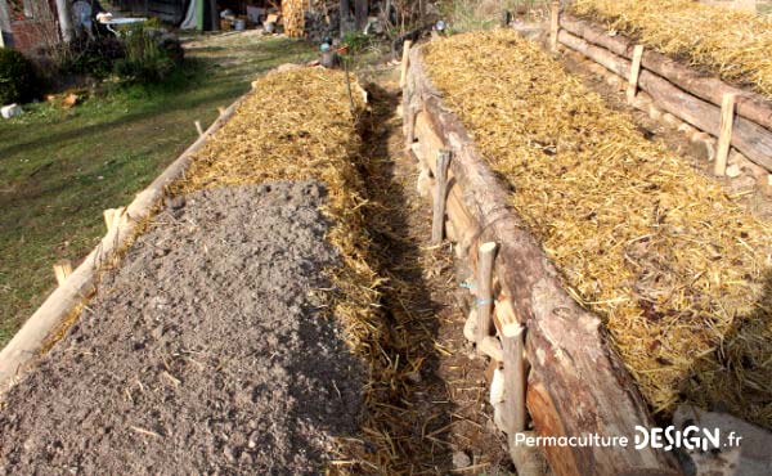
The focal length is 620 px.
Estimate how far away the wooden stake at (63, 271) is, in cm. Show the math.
Edge pixels: (58, 262), (64, 281)
Real span ≈ 17.1 cm
Span in pixels = √((64 - 58)² + (281 - 262)²) = 20 px
Distance from the camera = focal length · real span / span in pixels = 620 · 17.1 / 20 = 530.1 cm
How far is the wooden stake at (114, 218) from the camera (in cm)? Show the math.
Edge pixels: (110, 208), (110, 231)
Real span ≈ 22.7 cm
Span in pixels = 231 - 208 = 23 px
Distance from the camera = focal length · real span / span in pixels = 620 · 22.7 / 23 = 611.9 cm
